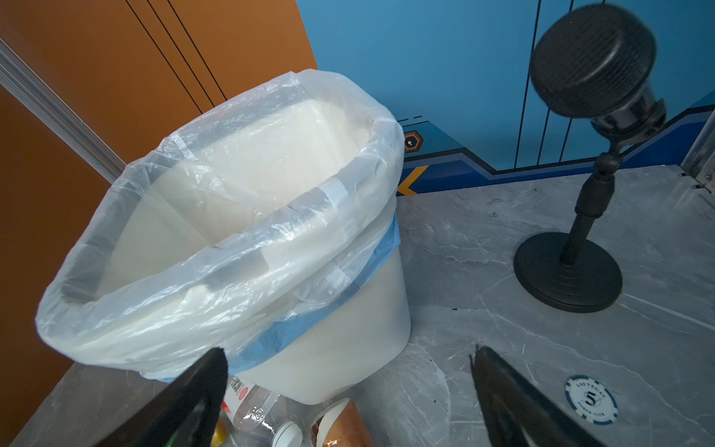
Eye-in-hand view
### Quick one: the poker chip relative to the gripper fingertips, in cm, axes x right, y up, z forward?
(25.2, -12.7, 16.5)

